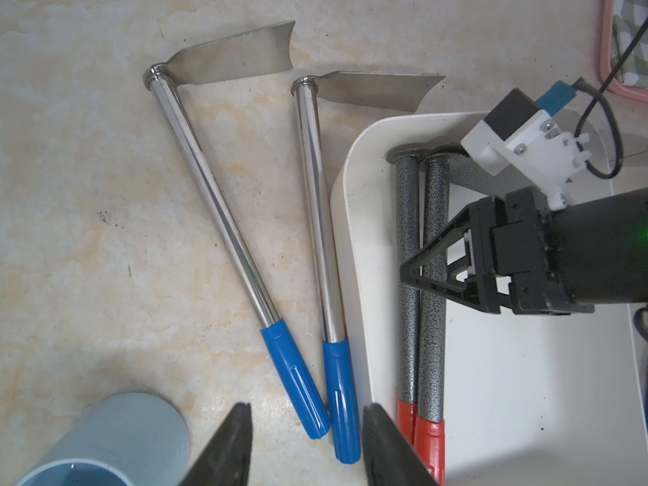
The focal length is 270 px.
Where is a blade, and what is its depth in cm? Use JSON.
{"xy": [254, 53], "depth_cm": 25.1}
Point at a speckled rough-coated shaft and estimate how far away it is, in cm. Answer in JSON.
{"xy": [437, 164], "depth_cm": 25.5}
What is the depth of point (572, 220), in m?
0.144
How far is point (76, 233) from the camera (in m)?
0.251
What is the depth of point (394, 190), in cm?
29.6
